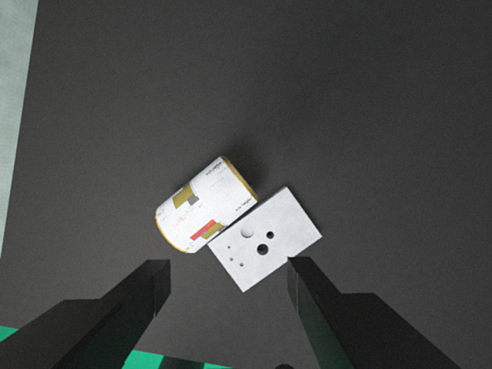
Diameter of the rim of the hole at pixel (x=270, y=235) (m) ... 0.012 m
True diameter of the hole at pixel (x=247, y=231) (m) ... 0.019 m
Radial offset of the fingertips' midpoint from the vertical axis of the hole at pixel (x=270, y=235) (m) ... 0.052 m
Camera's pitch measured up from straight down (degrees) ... 3 degrees
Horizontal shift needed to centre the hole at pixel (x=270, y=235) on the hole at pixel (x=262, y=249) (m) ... 0.023 m
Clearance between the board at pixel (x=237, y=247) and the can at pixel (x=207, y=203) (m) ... 0.011 m
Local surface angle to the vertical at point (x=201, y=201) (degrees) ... 79 degrees
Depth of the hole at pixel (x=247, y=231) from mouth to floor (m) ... 0.006 m
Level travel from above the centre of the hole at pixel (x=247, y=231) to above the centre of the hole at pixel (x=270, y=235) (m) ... 0.033 m
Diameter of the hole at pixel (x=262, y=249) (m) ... 0.017 m
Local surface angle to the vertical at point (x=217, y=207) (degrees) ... 74 degrees
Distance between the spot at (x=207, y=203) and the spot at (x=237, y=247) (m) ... 0.097 m
